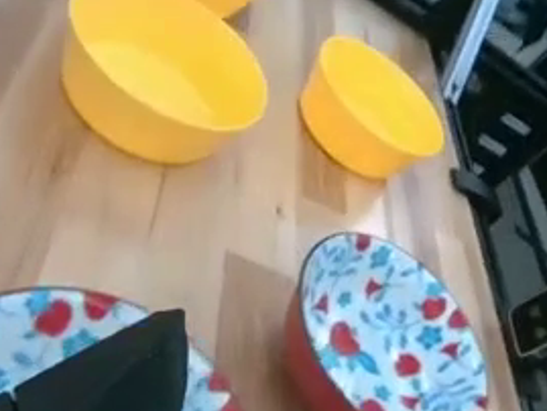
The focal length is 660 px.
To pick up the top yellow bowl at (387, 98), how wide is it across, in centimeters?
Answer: 9.7 centimeters.
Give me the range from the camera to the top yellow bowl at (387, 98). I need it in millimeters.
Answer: 549 millimeters.
